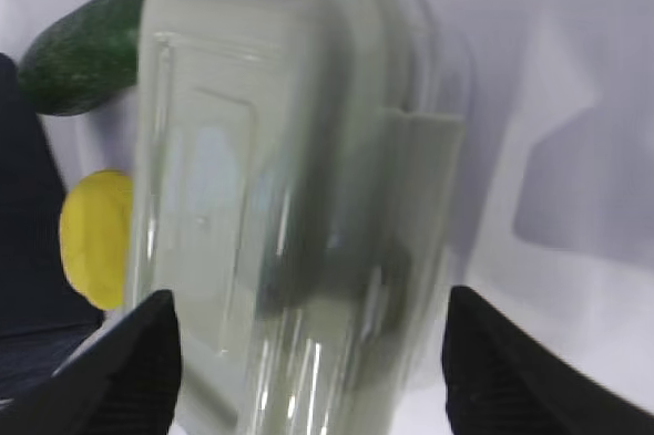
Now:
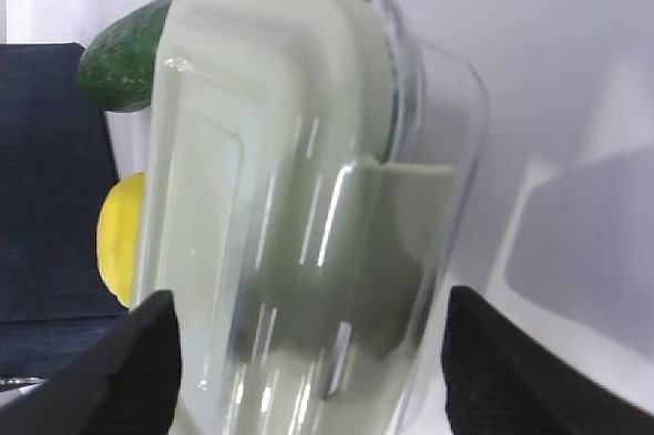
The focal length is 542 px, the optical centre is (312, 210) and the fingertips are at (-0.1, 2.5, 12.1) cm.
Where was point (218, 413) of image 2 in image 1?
[248, 374]
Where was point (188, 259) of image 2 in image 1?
[196, 233]
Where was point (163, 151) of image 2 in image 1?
[157, 129]
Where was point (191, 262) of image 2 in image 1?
[199, 236]
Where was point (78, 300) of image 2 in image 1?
[37, 312]
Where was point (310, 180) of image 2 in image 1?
[338, 135]
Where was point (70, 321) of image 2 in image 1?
[32, 335]
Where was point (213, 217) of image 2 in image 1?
[224, 185]
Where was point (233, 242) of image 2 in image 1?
[252, 205]
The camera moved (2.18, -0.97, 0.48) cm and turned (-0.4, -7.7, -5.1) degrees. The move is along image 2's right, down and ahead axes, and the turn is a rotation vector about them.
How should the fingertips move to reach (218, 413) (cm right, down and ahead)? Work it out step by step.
In image 1: (248, 374)
Lens distortion: small
Corrected for the turn = (248, 374) rotated by (0.4, 7.7, 5.1) degrees = (307, 365)
Parallax in x = 307 − 218 = 89 px
Pixels from centre = 307 − 312 = -5 px
Depth = (focal length × move right − pixels from centre × move ahead) / parallax = (542 × 2.18 − (-5) × 0.48) / 89 = (1181.56 − (-2.4)) / 89 = 1183.96 / 89 = 13.3 cm
Right of the camera = (x − centre x) × depth / focal length = (218 − 312) × 13.3 / 542 = -2.3 cm
Down from the camera = (y − centre y) × depth / focal length = (413 − 210) × 13.3 / 542 = 5.0 cm
From the fingertips = (right, down, depth) − fingertips = (-2.3, 5.0, 13.3) − (-0.1, 2.5, 12.1) = (-2.2, 2.5, 1.2) cm
Would the fingertips close on that exact spot? no
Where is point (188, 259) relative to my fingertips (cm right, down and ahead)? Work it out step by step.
In image 1: (196, 233)
Lens distortion: small
Corrected for the turn = (196, 233) rotated by (0.4, 7.7, 5.1) degrees = (269, 222)
Parallax in x = 269 − 188 = 81 px
Pixels from centre = 269 − 312 = -43 px
Depth = (focal length × move right − pixels from centre × move ahead) / parallax = (542 × 2.18 − (-43) × 0.48) / 81 = (1181.56 − (-20.64)) / 81 = 1202.2 / 81 = 14.8 cm
Right of the camera = (x − centre x) × depth / focal length = (188 − 312) × 14.8 / 542 = -3.4 cm
Down from the camera = (y − centre y) × depth / focal length = (259 − 210) × 14.8 / 542 = 1.3 cm
From the fingertips = (right, down, depth) − fingertips = (-3.4, 1.3, 14.8) − (-0.1, 2.5, 12.1) = (-3.3, -1.2, 2.7) cm
Would the fingertips close on that exact spot? no
